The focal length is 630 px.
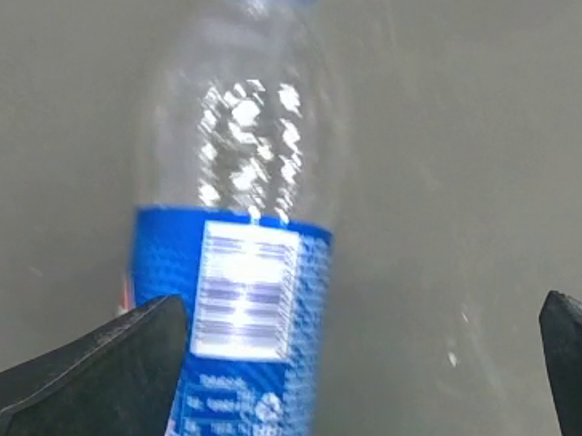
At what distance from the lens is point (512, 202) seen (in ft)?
0.736

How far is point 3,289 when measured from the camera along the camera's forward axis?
215 millimetres

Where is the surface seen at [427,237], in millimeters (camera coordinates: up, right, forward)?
(-7, 49, 222)

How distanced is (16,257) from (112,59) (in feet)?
0.245

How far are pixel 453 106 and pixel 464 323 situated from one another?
8.0 cm

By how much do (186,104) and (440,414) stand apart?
0.136 meters

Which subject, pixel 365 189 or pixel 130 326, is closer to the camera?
pixel 130 326

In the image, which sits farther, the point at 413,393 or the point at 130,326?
the point at 413,393

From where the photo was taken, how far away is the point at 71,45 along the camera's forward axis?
22.5 cm

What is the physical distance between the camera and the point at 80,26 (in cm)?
22.6

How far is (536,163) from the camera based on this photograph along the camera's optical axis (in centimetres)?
22.6

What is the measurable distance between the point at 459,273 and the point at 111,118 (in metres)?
0.134

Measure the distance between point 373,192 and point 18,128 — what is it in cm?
12.3

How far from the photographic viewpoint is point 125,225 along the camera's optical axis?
0.717 feet

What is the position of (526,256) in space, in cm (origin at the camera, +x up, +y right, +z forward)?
(-1.4, 8.7, 22.2)

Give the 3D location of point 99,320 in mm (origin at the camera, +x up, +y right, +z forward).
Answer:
(-34, -63, 215)

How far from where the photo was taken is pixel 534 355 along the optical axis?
21.8cm

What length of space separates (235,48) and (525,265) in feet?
0.421

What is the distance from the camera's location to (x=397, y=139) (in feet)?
0.739

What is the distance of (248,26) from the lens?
0.728 ft

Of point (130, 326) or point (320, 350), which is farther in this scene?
point (320, 350)
